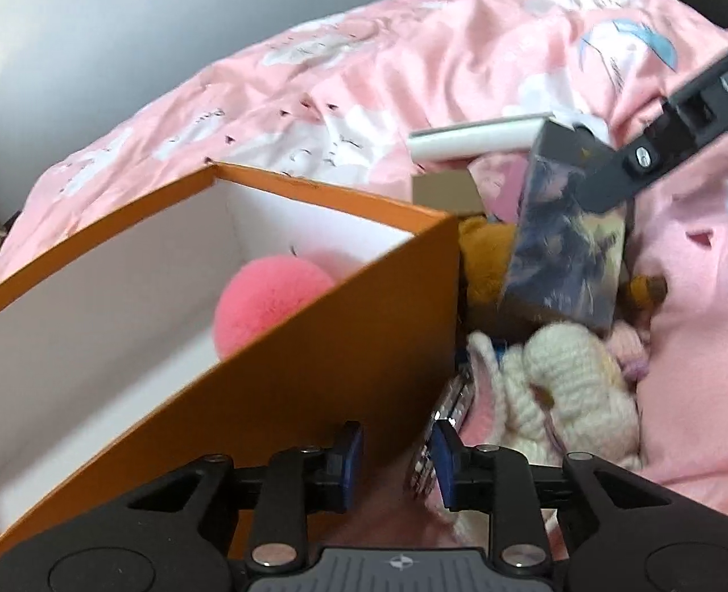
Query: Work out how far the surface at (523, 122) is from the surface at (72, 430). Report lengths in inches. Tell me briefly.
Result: 17 inches
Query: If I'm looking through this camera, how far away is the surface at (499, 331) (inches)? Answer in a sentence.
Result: It's about 9 inches away.
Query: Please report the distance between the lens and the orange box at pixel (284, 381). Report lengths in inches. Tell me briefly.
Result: About 5 inches.
